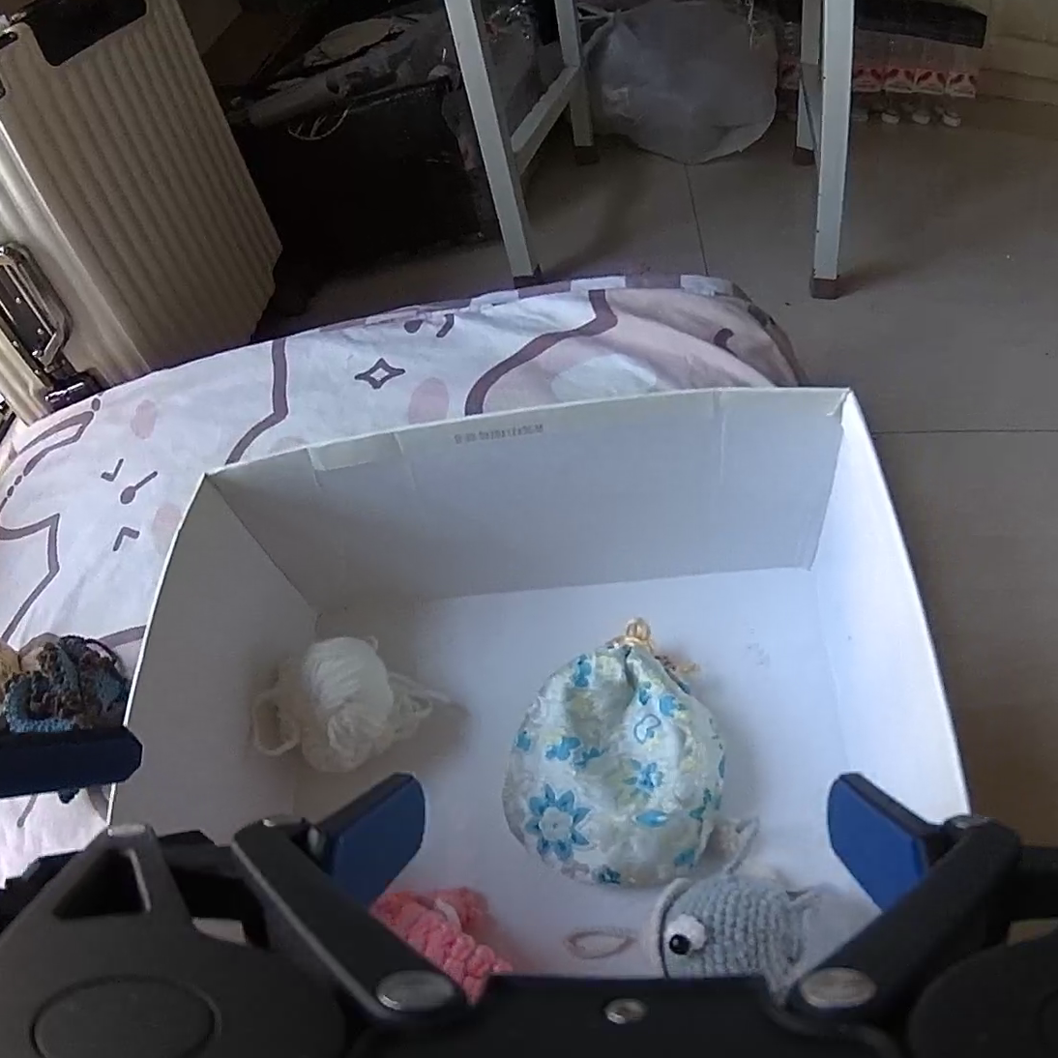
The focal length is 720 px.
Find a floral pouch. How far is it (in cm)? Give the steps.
Position in the image: (614, 783)
Endpoints: (549, 679), (679, 875)
Size in the image = sqrt((679 - 549)^2 + (875 - 679)^2) = 235 px
True size ≈ 9.4 cm
Distance from the camera = focal length * true size / size in the image = 720 * 9.4 / 235 = 28.8 cm
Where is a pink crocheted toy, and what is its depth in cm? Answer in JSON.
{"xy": [431, 924], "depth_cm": 23.6}
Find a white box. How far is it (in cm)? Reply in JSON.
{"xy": [507, 543], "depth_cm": 31.7}
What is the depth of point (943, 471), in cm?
58.1
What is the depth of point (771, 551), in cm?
33.3
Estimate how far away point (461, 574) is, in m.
0.33
